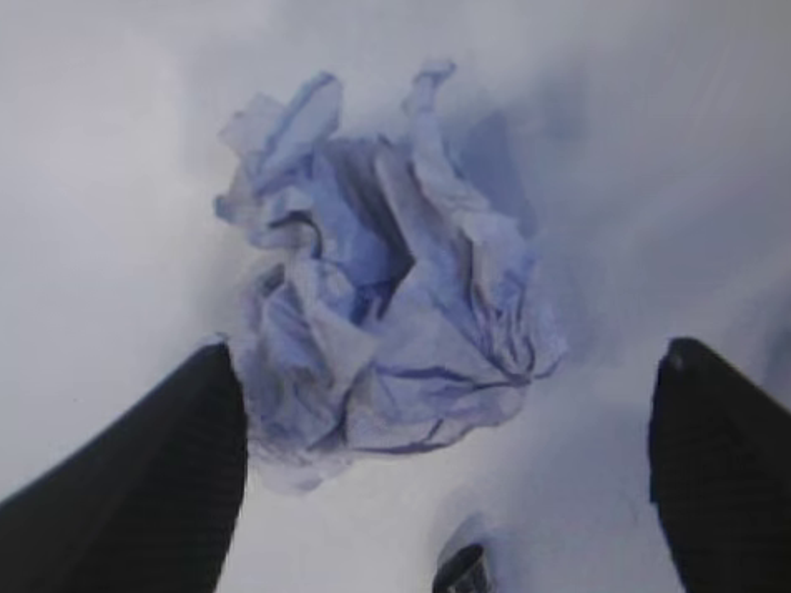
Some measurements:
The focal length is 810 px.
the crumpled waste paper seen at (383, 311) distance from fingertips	0.5 inches
